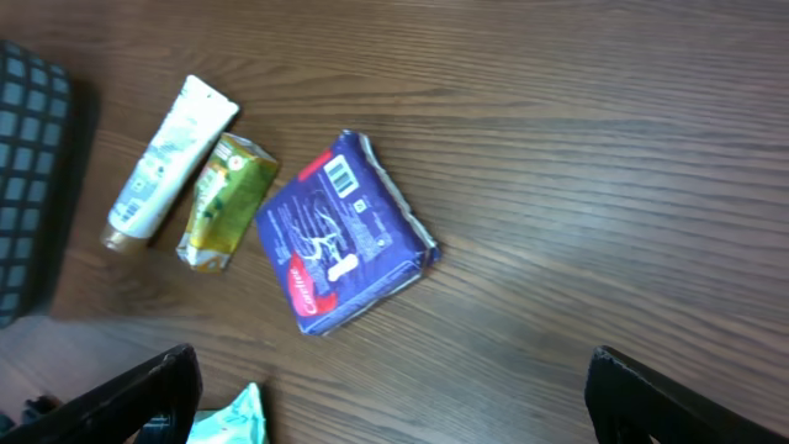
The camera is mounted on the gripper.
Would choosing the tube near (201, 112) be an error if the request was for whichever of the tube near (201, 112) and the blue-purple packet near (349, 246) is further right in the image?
yes
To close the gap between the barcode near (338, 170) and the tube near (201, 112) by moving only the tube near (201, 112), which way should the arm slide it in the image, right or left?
right
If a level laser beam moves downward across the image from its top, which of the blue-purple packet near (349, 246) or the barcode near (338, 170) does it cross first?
the barcode
